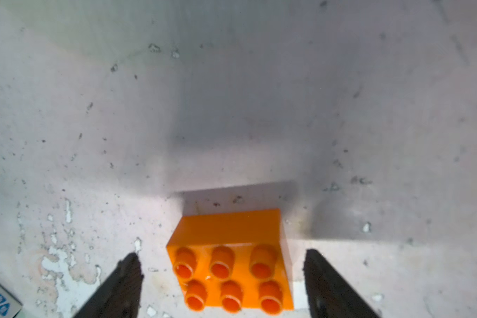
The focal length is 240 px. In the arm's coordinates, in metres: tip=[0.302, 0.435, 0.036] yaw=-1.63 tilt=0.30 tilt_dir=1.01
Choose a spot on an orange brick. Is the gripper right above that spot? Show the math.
Orange brick: pixel (230, 272)
Where the gripper would land: (218, 260)
Gap right in the picture ≈ 0.007 m
Gap up in the picture ≈ 0.003 m
Picture right, in the arm's axes = (cos(yaw), sin(yaw)) = (cos(-1.63), sin(-1.63)) = (-0.059, -0.998)
Picture up, in the arm's axes = (-sin(yaw), cos(yaw)) = (0.998, -0.059)
Move = gap right × picture right + gap up × picture up = 0.007 × (-0.059, -0.998) + 0.003 × (0.998, -0.059) = (0.003, -0.007) m
Target = tip + move = (0.302, 0.435) + (0.003, -0.007) = (0.305, 0.428) m
Distance to move = √(0.003² + (-0.007)²) = 0.008 m
Lined up (within 0.02 m)? 0.008 < 0.02, so yes
